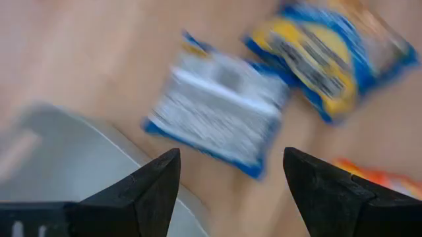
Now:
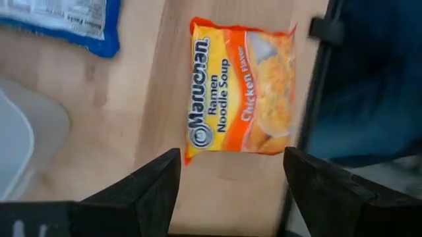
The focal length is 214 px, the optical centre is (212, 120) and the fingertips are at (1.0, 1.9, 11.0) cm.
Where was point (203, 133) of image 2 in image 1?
out of view
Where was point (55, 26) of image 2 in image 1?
[225, 152]
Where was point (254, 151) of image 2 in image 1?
out of view
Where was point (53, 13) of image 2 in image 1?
[224, 145]
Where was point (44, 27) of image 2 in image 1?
[217, 153]
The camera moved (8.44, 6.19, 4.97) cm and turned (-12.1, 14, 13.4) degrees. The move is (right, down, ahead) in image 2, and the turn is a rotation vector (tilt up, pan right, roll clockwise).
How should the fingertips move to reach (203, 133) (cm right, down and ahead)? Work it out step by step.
Match in image 1: out of view, so can't triangulate
Depth ≈ 19.7 cm
Right of the camera = (x - centre x) × depth / focal length = (203 - 212) × 19.7 / 214 = -0.8 cm
Down from the camera = (y - centre y) × depth / focal length = (133 - 120) × 19.7 / 214 = 1.2 cm
Offset = (right, down, depth) - fingertips = (-0.8, 1.2, 19.7) - (1.0, 1.9, 11.0) = (-1.8, -0.7, 8.7) cm
Is that point where the fingertips would close? no
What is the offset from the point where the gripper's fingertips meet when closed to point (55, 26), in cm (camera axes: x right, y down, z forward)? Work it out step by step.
Match in image 1: (225, 152)
Lens distortion: small
Without the rotation = (225, 152) rotated by (12.1, -14, -13.4) degrees = (174, 109)
Parallax in x = 174 - 55 = 119 px
Pixels from centre = 174 - 212 = -38 px
Depth = (focal length × move right - pixels from centre × move ahead) / parallax = (214 × 8.44 - (-38) × 4.97) / 119 = (1806.16 - (-188.86)) / 119 = 1995.02 / 119 = 16.8 cm
Right of the camera ≈ -12.5 cm
Down from the camera ≈ -7.5 cm
Offset = (right, down, depth) - fingertips = (-12.5, -7.5, 16.8) - (1.0, 1.9, 11.0) = (-13.5, -9.4, 5.8) cm
Is that point where the fingertips would close? no
